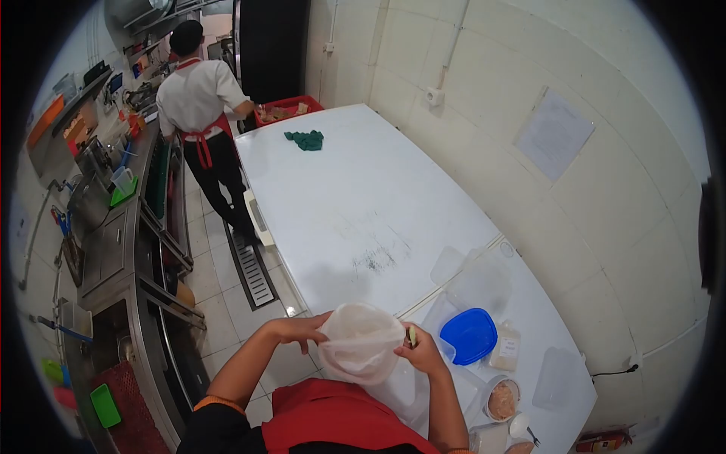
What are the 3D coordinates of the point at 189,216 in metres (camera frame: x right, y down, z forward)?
(-1.684, -0.195, 1.786)

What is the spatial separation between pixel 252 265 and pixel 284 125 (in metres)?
1.07

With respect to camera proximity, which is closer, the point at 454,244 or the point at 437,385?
the point at 437,385

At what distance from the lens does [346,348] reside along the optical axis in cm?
43.1

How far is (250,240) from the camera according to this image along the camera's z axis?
169.6 centimetres

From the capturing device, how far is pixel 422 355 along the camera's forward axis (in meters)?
0.43

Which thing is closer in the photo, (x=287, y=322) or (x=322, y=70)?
(x=287, y=322)

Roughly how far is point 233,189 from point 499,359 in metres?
1.77

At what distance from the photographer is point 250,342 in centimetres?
36.8

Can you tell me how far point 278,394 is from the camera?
454 millimetres

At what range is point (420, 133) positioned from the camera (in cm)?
115.4

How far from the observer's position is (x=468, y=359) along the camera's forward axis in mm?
594

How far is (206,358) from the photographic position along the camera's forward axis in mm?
1292

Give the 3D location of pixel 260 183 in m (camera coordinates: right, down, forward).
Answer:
(-0.419, -0.216, 0.867)

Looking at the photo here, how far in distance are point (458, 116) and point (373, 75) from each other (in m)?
0.71

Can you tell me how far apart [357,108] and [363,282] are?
111.7cm

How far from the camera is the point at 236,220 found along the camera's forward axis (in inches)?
66.69

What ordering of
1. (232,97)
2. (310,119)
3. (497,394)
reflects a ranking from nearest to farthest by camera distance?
1. (497,394)
2. (232,97)
3. (310,119)

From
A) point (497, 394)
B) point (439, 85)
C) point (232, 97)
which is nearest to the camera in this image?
point (497, 394)

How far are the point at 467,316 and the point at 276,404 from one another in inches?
22.25

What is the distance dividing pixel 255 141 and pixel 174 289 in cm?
104.5

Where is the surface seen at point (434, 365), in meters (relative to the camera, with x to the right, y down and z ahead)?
(0.152, 0.276, 0.424)

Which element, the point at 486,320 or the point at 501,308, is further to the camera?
the point at 501,308
